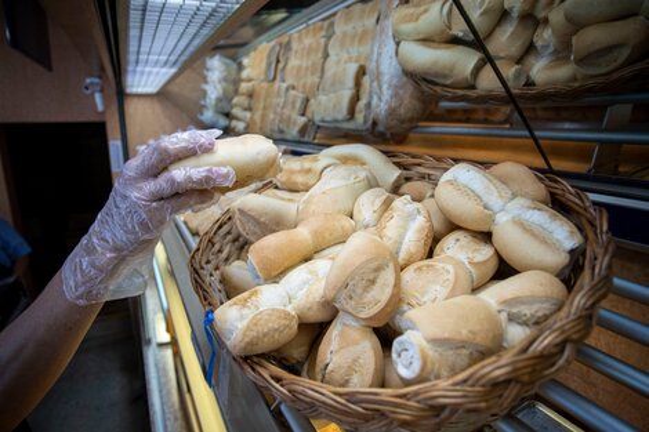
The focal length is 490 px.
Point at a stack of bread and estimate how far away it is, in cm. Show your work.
Pixel: (392, 268)
Edges: (221, 282), (580, 249)
Apparent size = sqrt((580 - 221)^2 + (282 - 249)^2) = 361 px
Real size: about 38.6 cm
Depth = focal length * real size / apparent size = 490 * 38.6 / 361 = 52.4 cm
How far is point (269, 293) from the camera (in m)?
0.547
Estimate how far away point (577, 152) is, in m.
0.724
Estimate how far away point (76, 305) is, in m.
0.719
